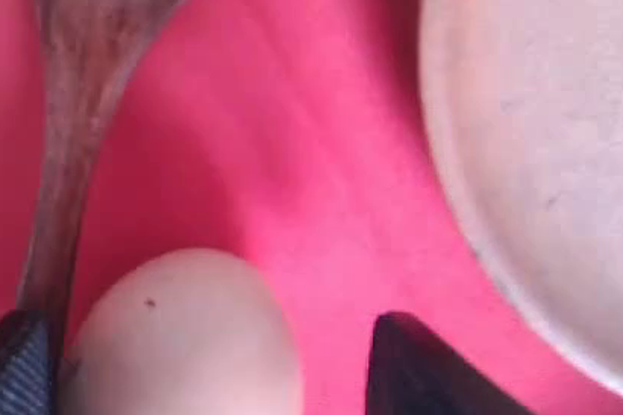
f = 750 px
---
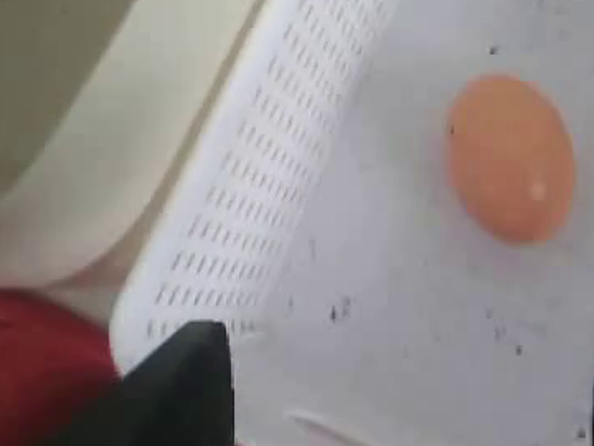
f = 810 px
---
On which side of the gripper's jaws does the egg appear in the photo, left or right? Right.
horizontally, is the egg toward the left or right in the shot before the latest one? Left.
